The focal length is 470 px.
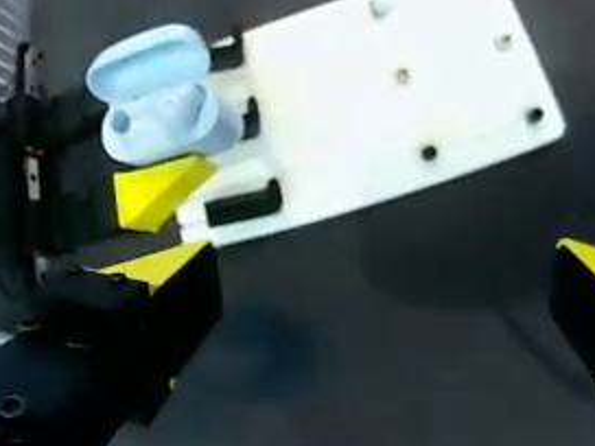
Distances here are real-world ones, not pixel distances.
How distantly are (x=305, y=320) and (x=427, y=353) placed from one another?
9.0 cm

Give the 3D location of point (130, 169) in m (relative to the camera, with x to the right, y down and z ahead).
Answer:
(-0.068, -0.018, 0.178)

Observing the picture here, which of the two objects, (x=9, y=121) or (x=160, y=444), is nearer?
(x=9, y=121)

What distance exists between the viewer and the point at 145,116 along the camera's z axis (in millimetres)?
162

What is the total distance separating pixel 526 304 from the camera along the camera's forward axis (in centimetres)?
29.4

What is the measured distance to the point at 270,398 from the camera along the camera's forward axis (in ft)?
1.134

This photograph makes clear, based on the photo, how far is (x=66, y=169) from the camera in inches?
7.79

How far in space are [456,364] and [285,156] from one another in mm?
195

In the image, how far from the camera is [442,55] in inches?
12.08

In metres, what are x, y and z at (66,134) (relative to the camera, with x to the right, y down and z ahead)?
(-0.106, -0.032, 0.191)

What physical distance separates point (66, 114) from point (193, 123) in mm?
79

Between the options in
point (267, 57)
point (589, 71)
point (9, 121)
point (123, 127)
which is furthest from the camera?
point (267, 57)

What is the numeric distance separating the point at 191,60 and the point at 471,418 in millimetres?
299

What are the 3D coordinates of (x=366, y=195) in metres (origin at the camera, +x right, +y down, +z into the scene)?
(0.048, -0.019, 0.323)

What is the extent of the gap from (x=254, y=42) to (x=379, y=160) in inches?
5.50

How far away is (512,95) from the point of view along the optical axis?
0.957ft

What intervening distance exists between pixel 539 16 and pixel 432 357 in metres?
0.270

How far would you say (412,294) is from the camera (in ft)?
1.044

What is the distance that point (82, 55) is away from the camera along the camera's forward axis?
16.17 inches

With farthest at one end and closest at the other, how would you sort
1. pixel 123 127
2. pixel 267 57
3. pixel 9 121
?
pixel 267 57
pixel 9 121
pixel 123 127

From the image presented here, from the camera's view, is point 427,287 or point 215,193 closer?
point 427,287

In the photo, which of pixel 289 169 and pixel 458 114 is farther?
pixel 289 169

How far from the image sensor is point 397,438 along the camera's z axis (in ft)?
1.051
